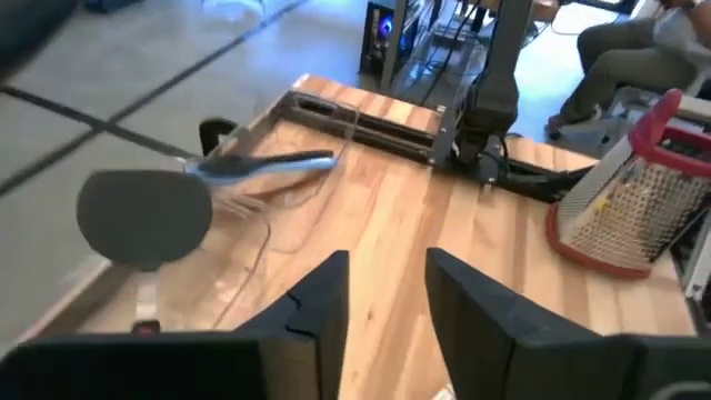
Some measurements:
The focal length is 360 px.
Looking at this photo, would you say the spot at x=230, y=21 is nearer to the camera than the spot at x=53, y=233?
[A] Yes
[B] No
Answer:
B
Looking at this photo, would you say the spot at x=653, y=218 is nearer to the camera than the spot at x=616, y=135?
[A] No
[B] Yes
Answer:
B
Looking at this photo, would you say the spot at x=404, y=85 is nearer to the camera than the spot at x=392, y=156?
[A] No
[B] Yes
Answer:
A
